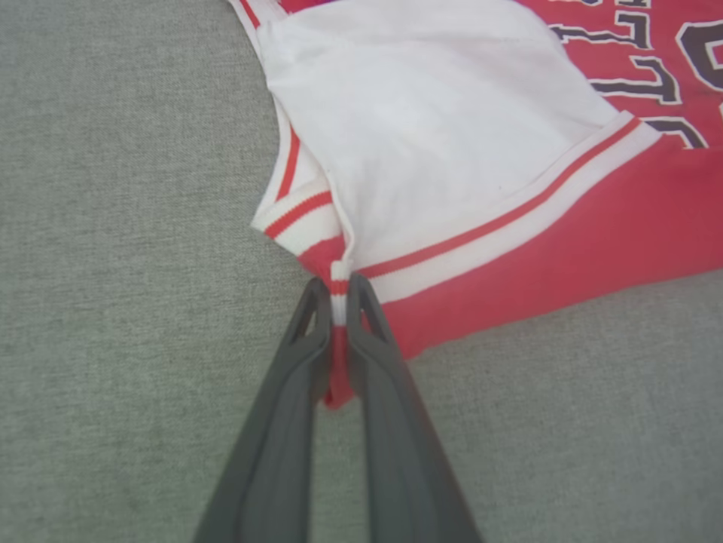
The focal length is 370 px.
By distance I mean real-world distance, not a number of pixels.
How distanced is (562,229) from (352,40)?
11.6 centimetres

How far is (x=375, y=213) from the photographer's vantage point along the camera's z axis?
0.430 feet

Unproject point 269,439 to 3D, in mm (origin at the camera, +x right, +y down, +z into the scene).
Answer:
(-15, 28, 61)

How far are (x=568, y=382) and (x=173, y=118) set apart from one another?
19.4 cm

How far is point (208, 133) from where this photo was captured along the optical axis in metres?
0.15

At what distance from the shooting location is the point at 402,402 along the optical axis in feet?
0.22

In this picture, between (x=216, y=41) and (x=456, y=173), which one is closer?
(x=456, y=173)

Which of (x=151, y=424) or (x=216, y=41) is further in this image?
(x=216, y=41)

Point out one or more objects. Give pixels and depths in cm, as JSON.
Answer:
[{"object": "white sleeve", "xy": [445, 136], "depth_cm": 14.5}]

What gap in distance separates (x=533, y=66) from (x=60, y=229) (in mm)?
205

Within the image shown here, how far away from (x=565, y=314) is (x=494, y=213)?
0.167 feet

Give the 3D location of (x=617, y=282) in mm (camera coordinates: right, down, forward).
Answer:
(102, 4, 146)

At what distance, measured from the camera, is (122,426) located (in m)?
0.13

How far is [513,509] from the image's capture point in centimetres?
13.6

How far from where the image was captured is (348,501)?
130mm

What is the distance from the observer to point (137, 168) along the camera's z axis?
0.15m

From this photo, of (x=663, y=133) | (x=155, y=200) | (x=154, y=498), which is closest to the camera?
(x=154, y=498)

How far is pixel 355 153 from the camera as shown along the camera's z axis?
0.446 feet
